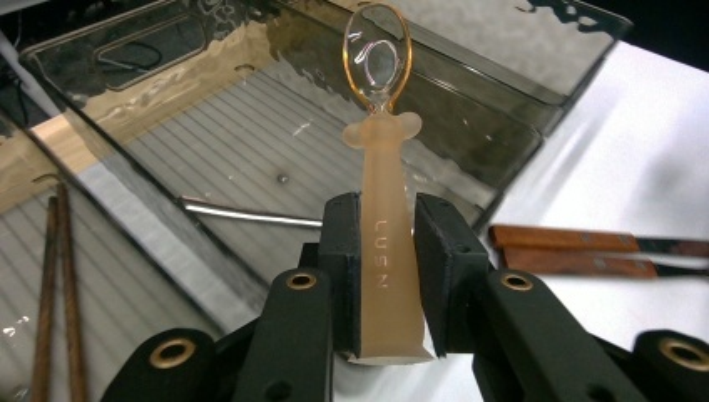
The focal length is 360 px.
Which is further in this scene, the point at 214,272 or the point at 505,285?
the point at 214,272

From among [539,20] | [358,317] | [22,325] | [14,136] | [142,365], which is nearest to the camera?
[142,365]

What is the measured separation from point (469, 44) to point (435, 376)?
0.32 m

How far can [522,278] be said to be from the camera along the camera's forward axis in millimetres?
71

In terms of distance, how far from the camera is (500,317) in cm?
6.2

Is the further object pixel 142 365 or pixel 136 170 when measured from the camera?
pixel 136 170

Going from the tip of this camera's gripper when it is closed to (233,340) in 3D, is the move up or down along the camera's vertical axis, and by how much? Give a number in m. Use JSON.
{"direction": "down", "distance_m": 0.018}

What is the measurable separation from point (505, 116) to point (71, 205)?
27.8 cm

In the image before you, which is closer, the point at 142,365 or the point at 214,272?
the point at 142,365

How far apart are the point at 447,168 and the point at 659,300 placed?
153 mm

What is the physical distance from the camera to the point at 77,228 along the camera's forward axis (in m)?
0.23

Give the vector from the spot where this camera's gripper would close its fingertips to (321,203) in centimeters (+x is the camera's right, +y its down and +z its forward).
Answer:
(-3.2, -0.6, 13.5)

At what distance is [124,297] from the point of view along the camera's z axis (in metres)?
0.20

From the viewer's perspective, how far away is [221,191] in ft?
0.82

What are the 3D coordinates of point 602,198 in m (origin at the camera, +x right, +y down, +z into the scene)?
(0.183, -0.002, 0.266)

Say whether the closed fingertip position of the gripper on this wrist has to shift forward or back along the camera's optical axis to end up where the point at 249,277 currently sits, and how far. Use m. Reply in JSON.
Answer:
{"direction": "forward", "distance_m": 0.024}

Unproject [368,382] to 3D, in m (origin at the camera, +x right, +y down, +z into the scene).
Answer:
(0.007, 0.093, 0.185)

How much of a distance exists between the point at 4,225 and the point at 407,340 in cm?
27.3

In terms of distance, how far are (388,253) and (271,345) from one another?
0.132 feet

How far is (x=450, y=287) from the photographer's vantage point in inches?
2.92

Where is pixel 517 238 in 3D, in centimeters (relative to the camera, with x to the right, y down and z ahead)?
(10.3, 2.4, 22.8)

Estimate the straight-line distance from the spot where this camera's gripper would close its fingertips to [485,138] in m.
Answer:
0.14

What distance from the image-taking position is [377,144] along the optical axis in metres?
0.10

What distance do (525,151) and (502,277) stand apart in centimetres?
14.2

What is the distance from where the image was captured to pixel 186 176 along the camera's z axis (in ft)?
0.84

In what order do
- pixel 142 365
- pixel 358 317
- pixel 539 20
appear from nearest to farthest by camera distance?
pixel 142 365 → pixel 358 317 → pixel 539 20

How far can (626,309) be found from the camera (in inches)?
8.53
